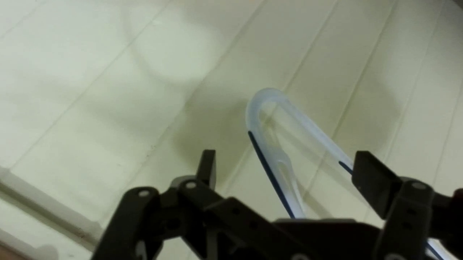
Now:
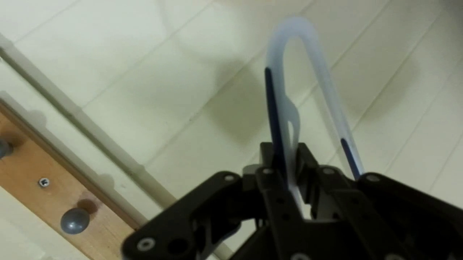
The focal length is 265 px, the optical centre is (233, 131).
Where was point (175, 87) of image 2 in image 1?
[124, 122]
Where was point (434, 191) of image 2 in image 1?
[442, 178]
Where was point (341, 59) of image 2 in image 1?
[308, 55]
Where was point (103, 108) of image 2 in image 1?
[37, 164]
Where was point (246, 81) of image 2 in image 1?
[206, 99]
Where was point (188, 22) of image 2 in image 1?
[128, 47]
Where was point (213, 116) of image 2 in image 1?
[175, 146]
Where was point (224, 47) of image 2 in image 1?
[174, 66]
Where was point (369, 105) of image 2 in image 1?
[349, 99]
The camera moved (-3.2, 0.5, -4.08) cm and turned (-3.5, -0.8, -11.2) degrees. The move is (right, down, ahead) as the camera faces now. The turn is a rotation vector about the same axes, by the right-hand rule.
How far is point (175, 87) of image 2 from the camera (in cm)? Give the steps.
Match in image 1: (124, 122)
Lens distortion: small
Without the rotation = (124, 122) rotated by (3.5, 0.8, 11.2) degrees = (133, 85)
Disparity in x = 133 - 175 = -42 px
Pixels from centre = 133 - 233 = -100 px
Depth = (focal length · move right - pixels from centre · move ahead) / disparity = (265 · (-3.2) - (-100) · (-4.08)) / (-42) = (-848 - 408) / (-42) = -1256 / (-42) = 29.9 cm
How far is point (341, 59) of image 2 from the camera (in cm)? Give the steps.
Match in image 1: (308, 55)
Lens distortion: small
Without the rotation = (308, 55) rotated by (3.5, 0.8, 11.2) degrees = (329, 54)
Disparity in x = 329 - 341 = -12 px
Pixels from centre = 329 - 233 = 96 px
Depth = (focal length · move right - pixels from centre · move ahead) / disparity = (265 · (-3.2) - 96 · (-4.08)) / (-12) = (-848 - (-391.68)) / (-12) = -456.32 / (-12) = 38.0 cm
